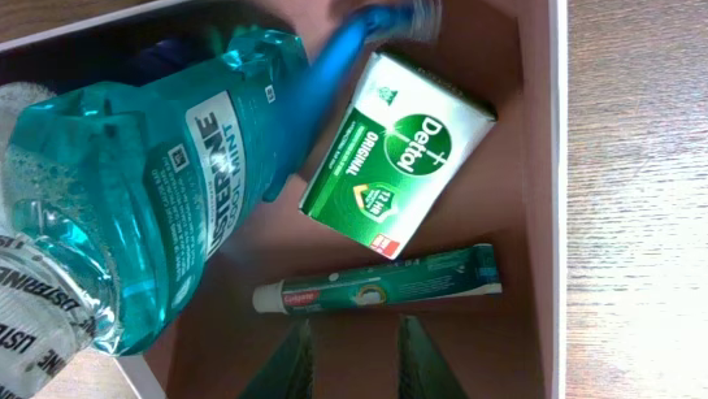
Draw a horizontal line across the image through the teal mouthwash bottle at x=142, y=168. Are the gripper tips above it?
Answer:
no
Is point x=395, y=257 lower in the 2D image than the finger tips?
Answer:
no
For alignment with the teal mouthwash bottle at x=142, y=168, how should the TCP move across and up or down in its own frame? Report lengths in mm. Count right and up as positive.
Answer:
-48, 33
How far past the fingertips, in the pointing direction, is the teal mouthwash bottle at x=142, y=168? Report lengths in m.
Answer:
0.021
